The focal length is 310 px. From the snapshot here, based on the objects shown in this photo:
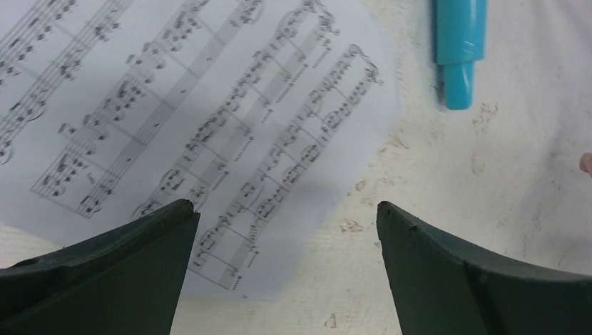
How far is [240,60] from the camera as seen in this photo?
175 mm

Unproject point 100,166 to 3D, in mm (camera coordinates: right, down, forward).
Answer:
(-97, -1, 153)

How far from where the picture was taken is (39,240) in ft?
0.478

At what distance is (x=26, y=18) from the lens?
131 millimetres

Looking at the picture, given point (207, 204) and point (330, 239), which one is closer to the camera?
point (207, 204)

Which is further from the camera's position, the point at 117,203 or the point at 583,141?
the point at 583,141

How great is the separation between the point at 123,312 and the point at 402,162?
0.701 ft

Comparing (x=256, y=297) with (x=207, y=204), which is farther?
(x=256, y=297)

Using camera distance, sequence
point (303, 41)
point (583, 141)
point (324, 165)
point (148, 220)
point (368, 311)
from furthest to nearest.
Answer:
point (583, 141), point (368, 311), point (324, 165), point (303, 41), point (148, 220)

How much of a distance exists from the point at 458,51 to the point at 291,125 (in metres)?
0.134

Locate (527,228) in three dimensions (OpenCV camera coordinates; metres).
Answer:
(0.271, 0.071, 0.357)

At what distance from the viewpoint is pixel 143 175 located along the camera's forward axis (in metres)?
0.162

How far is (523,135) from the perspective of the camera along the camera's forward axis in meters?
0.319

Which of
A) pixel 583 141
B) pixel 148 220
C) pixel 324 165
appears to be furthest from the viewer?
pixel 583 141

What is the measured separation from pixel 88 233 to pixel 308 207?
0.420 feet

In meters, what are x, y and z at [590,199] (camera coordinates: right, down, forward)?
(0.407, 0.044, 0.422)

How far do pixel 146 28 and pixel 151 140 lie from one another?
0.181 ft

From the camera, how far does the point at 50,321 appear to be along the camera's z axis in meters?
0.063

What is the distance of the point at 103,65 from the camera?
145 mm

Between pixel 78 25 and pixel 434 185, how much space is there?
0.267m

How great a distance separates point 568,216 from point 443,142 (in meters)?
0.282

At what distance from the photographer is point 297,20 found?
0.186 metres

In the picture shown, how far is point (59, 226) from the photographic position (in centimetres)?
14.8
